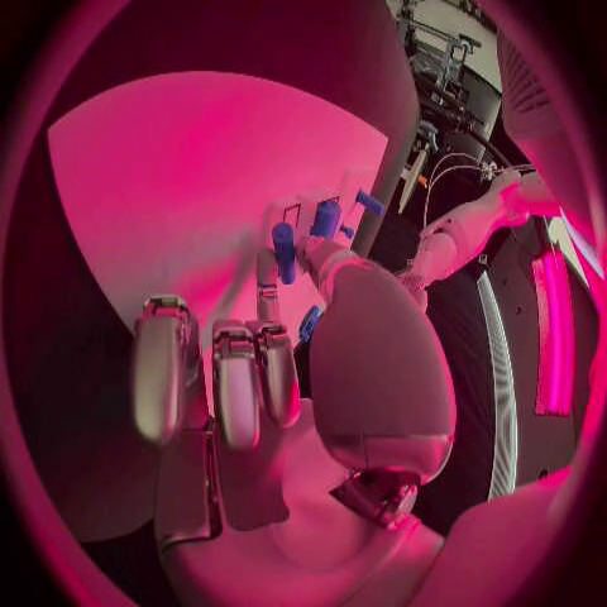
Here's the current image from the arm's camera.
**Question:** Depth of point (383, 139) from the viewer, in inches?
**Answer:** 8.7 inches.

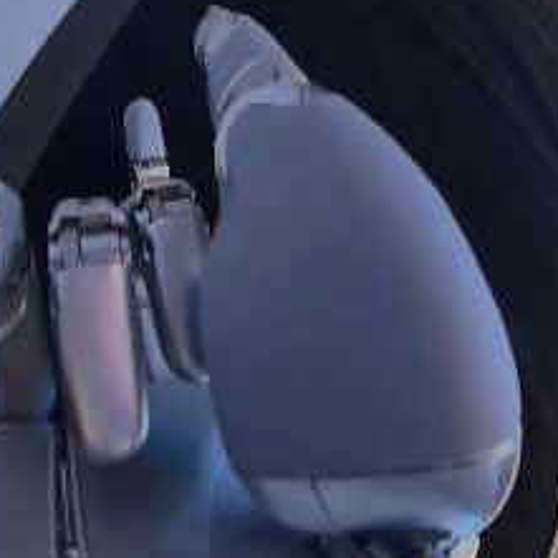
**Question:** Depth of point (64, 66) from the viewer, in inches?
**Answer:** 7.6 inches.

